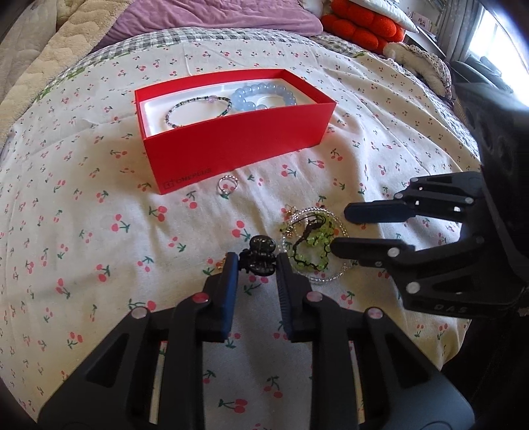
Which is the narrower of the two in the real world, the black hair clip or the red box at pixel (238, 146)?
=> black hair clip
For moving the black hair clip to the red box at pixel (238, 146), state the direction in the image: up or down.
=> up
